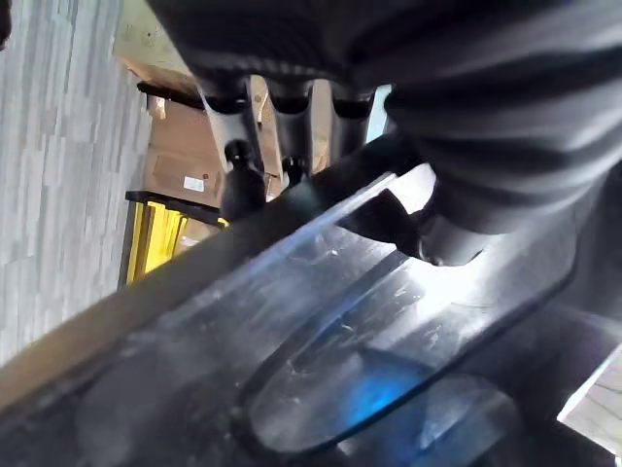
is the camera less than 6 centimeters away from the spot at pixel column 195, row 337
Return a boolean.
false
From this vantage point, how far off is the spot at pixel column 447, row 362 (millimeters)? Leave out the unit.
240
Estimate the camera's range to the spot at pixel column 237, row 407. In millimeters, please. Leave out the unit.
165
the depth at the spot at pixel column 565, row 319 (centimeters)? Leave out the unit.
26.0
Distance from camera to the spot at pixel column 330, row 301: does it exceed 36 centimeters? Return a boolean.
false
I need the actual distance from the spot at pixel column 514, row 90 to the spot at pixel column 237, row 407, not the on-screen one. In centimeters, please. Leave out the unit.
17.6
